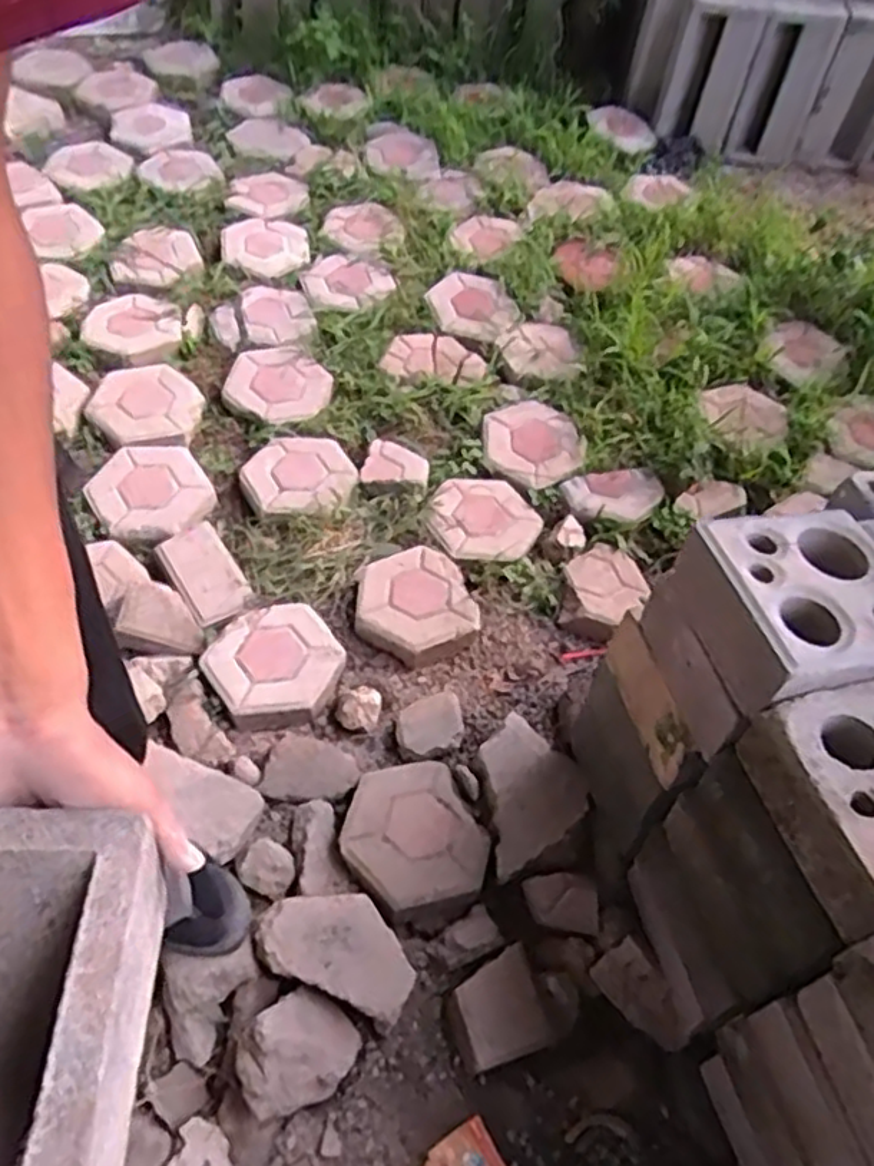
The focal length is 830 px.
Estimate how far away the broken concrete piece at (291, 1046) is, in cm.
96.7
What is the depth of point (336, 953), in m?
1.014
